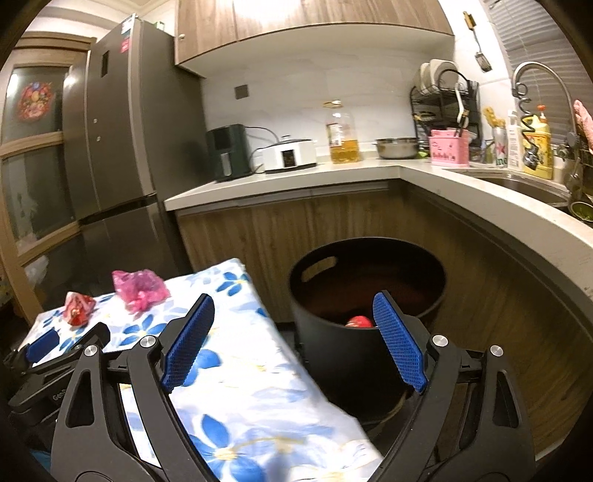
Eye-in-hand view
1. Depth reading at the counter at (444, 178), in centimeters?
41.3 centimeters
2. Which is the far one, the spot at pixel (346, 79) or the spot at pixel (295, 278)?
The spot at pixel (346, 79)
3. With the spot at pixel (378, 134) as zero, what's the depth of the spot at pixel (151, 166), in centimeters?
-40.8 centimeters
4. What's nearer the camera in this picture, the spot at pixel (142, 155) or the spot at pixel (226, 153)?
The spot at pixel (142, 155)
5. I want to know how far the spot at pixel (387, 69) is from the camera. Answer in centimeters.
103.1 centimeters
